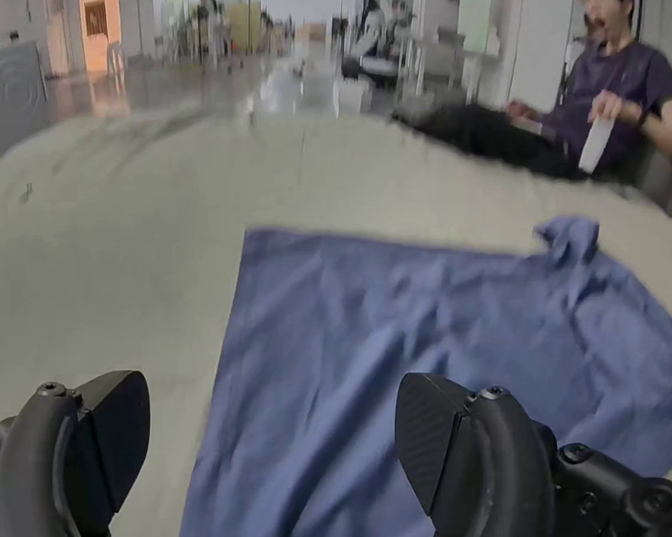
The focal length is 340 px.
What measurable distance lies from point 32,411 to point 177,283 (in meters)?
0.316

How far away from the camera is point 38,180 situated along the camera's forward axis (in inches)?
19.21

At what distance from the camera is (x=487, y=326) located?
14.23 inches

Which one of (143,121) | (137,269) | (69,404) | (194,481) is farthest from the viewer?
(143,121)

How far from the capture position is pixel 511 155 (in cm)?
76.6

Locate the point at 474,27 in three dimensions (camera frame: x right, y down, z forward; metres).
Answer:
(1.811, -2.771, 3.157)

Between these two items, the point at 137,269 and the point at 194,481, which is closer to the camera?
the point at 194,481

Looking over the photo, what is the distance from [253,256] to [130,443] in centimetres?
32.7

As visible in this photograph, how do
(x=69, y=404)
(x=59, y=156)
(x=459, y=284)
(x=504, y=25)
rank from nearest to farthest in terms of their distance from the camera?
1. (x=69, y=404)
2. (x=459, y=284)
3. (x=59, y=156)
4. (x=504, y=25)

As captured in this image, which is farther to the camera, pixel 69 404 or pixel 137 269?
pixel 137 269

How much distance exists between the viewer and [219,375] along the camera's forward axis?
10.75 inches

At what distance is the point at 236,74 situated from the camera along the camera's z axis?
13.744 feet

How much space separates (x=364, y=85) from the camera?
293.4cm

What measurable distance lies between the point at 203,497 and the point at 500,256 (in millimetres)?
467

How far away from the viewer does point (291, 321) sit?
1.096ft

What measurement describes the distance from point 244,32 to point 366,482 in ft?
23.639

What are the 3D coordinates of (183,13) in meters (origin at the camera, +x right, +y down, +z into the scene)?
(-2.790, -4.960, 4.745)

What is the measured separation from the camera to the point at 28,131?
1.564 meters

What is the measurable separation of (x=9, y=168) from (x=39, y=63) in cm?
202.7

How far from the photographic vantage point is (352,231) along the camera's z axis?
47.3cm

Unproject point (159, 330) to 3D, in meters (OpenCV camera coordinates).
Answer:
(-0.170, 0.066, 0.297)

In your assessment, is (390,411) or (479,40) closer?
(390,411)

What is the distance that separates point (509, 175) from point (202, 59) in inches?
243.78
